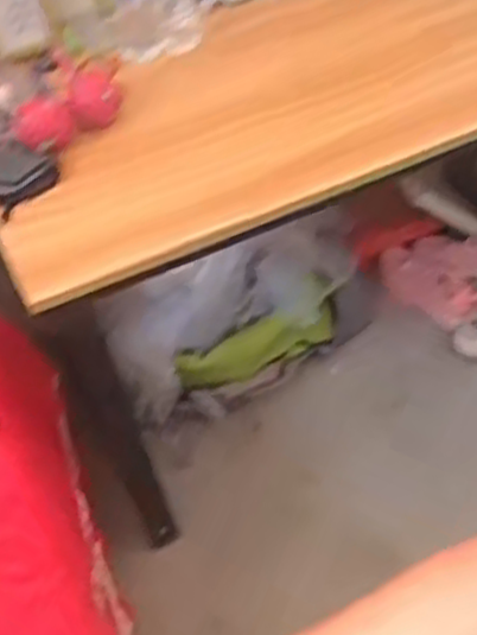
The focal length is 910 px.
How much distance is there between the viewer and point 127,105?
1.45 m

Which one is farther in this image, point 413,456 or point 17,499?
point 413,456

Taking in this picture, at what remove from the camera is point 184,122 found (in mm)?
1547

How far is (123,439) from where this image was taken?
160.6 centimetres

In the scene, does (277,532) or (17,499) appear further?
(277,532)

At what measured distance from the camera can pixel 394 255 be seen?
212.8 centimetres

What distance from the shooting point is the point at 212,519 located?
1.66m

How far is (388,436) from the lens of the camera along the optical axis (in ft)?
6.01

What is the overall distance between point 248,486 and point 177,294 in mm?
379

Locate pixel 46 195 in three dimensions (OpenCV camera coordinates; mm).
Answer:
(-260, -166, 1212)

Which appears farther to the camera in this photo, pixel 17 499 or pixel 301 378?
pixel 301 378

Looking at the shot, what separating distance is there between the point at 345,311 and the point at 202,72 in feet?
2.20

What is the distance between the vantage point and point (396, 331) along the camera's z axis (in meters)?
2.04

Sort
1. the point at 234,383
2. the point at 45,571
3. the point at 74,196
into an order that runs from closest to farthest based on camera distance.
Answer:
1. the point at 45,571
2. the point at 74,196
3. the point at 234,383

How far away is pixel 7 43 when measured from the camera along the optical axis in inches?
60.93

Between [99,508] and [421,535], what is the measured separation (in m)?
0.59

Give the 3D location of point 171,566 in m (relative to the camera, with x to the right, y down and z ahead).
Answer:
(-0.116, 0.427, 1.590)

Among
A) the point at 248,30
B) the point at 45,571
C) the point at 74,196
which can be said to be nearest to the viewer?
the point at 45,571

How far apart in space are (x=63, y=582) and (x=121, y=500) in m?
0.46

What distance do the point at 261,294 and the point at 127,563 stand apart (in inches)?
24.10

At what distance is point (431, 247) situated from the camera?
214.6 cm

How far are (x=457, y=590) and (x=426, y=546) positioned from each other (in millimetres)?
1256

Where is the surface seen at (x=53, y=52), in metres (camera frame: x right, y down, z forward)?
(-0.300, -0.430, 1.439)
